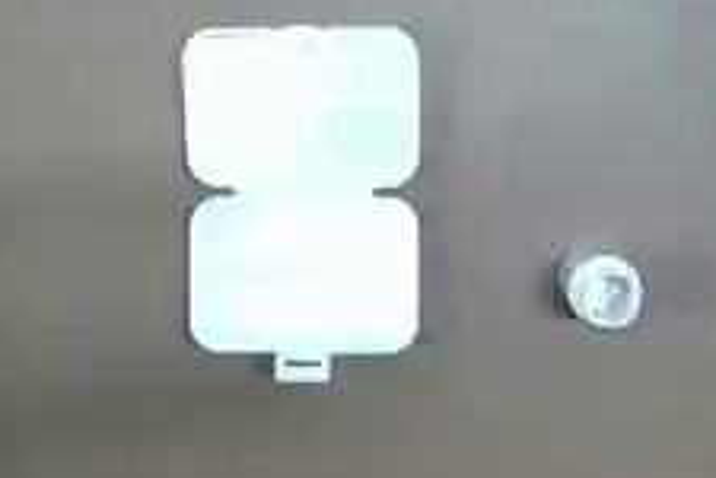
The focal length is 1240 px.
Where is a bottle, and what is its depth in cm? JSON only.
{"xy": [603, 288], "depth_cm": 56.9}
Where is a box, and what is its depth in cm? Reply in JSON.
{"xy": [307, 195], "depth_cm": 59.1}
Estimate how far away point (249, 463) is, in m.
0.633
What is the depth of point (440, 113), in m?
0.595
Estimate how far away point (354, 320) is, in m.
0.599
